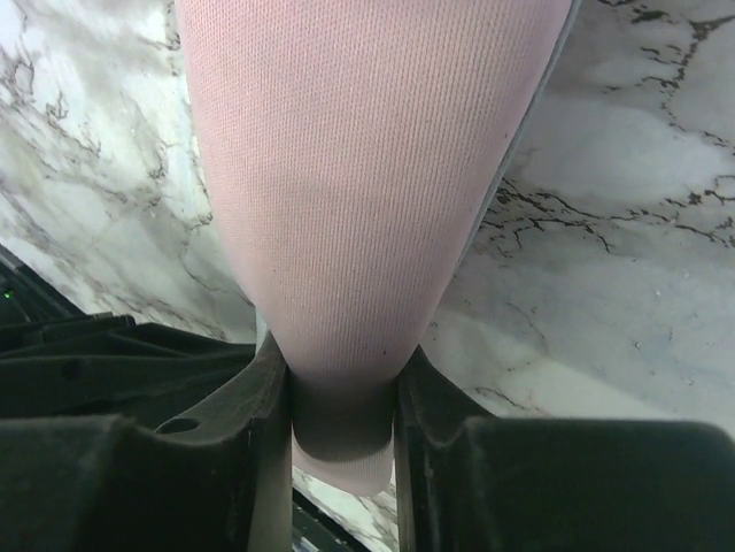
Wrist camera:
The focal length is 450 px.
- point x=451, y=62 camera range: 7.4cm
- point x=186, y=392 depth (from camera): 18.5cm
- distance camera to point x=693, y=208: 10.4cm
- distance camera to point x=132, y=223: 26.3cm
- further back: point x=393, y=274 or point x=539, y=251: Point x=539, y=251
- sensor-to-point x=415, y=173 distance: 8.4cm
